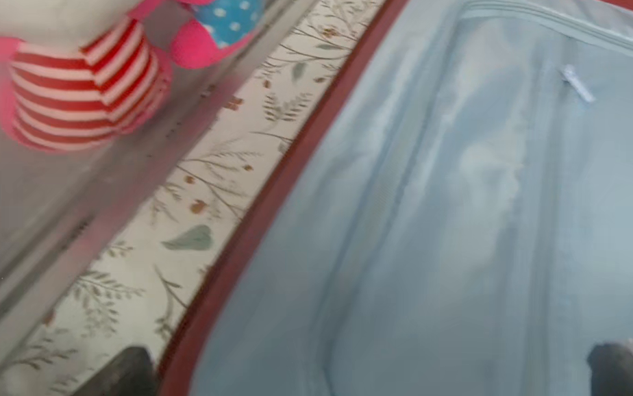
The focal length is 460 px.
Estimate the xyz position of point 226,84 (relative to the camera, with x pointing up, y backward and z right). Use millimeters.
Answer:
(100, -430, -81)

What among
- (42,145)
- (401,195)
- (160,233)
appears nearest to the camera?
(401,195)

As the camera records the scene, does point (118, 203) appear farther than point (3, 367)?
Yes

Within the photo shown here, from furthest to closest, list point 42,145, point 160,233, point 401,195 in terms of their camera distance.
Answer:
point 160,233, point 42,145, point 401,195

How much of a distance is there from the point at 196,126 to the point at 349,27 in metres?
0.19

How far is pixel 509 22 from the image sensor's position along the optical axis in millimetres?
323

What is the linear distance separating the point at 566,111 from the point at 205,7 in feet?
0.94

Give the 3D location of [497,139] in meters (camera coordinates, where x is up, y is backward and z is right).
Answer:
(0.031, -0.248, 0.102)

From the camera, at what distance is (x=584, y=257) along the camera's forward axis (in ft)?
0.69

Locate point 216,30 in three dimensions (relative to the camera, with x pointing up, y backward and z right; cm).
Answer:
(13.6, -39.5, -8.5)

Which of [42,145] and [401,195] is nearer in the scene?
[401,195]

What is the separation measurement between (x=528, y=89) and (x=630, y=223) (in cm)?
9.9

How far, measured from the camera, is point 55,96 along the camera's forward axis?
0.29 m

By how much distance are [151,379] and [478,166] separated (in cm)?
18.6

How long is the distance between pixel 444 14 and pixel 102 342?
299 millimetres

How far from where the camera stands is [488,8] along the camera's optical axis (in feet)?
1.08

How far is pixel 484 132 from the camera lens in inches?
9.93

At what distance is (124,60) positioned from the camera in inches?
11.81

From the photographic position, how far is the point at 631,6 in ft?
1.06

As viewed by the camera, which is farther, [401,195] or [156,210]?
[156,210]

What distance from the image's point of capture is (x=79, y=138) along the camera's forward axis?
1.028 feet

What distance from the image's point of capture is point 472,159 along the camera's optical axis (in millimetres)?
243

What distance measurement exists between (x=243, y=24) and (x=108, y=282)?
8.48 inches
